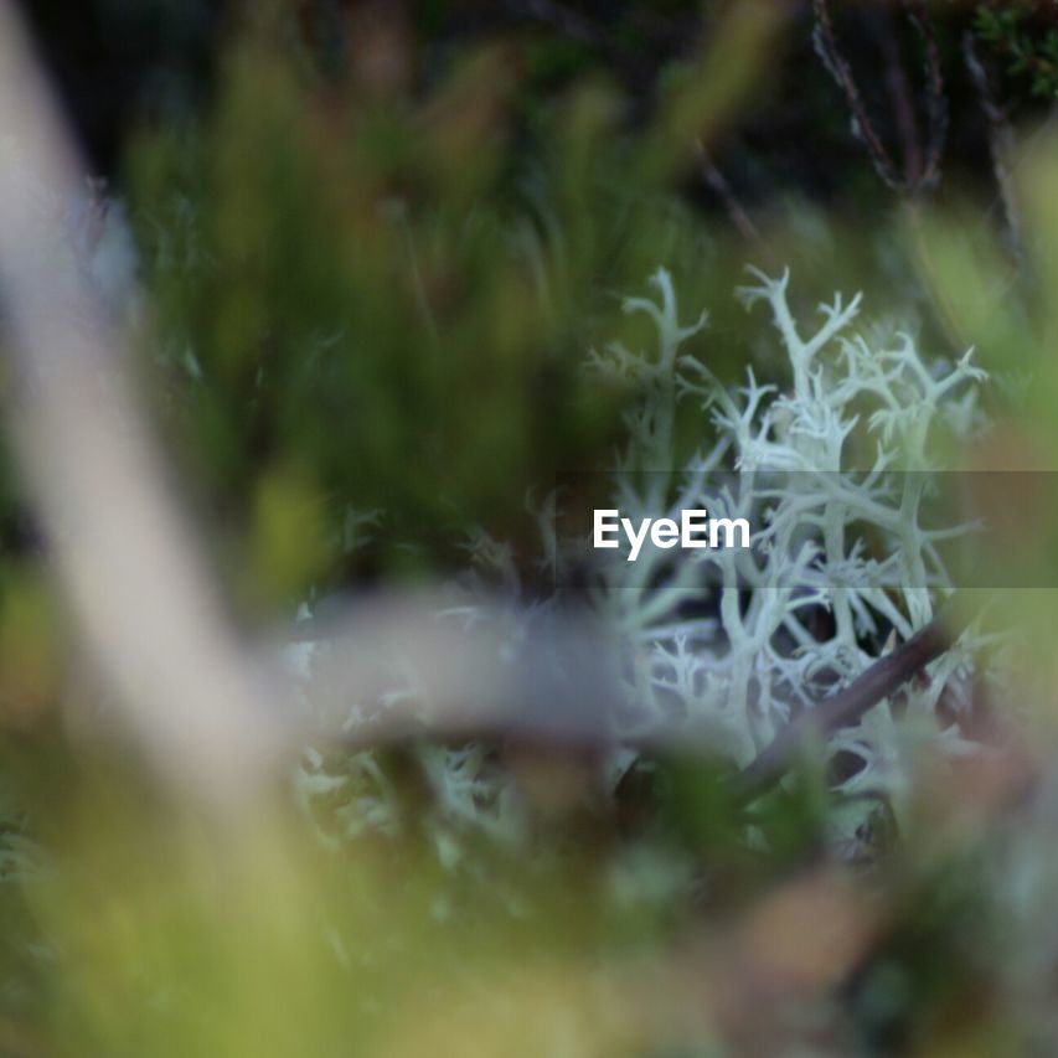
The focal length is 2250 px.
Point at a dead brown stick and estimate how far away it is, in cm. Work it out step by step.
Position in the image: (845, 706)
Edge pixels: (738, 785), (943, 631)
Size in pixels = √((943 − 738)² + (785 − 631)²) = 256 px
Real size ≈ 2.7 cm
Distance from the camera = focal length × real size / size in pixels = 2250 × 2.7 / 256 = 23.7 cm
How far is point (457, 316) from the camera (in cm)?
28.5
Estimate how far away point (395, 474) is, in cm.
26.4
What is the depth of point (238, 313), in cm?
27.8
